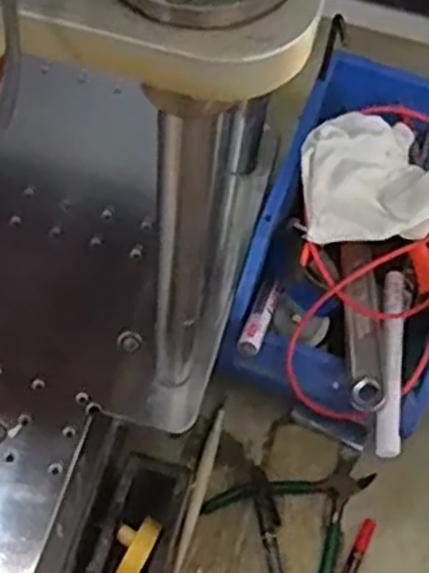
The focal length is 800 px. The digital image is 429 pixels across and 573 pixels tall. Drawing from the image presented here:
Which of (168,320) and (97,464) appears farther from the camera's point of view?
(97,464)

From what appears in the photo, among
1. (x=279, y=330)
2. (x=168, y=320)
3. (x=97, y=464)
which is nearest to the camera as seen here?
(x=168, y=320)

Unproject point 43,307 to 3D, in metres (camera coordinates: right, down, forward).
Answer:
(-0.117, 0.015, 0.544)

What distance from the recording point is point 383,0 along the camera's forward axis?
6.039 ft

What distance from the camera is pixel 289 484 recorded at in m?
0.584

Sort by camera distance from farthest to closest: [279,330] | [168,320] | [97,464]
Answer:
1. [279,330]
2. [97,464]
3. [168,320]

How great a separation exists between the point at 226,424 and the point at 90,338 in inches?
5.14

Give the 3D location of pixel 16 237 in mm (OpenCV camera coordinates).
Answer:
(-140, -34, 568)

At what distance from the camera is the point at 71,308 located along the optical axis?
546 millimetres

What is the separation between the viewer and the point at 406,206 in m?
0.548

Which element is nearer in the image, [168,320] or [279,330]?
[168,320]

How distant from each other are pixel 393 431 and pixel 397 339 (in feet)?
0.223

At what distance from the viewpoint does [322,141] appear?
55.7 centimetres

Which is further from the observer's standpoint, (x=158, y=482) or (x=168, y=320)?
(x=158, y=482)

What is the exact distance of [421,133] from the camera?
623 millimetres

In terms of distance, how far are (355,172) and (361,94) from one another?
102 millimetres

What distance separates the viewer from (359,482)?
0.585 m

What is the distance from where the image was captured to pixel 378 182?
561 millimetres

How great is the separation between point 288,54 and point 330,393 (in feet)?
1.208

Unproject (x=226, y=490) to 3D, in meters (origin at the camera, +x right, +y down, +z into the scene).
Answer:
(0.009, 0.148, 0.570)

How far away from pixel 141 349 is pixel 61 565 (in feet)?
0.501

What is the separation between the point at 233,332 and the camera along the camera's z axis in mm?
565

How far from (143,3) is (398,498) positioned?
45.1 centimetres
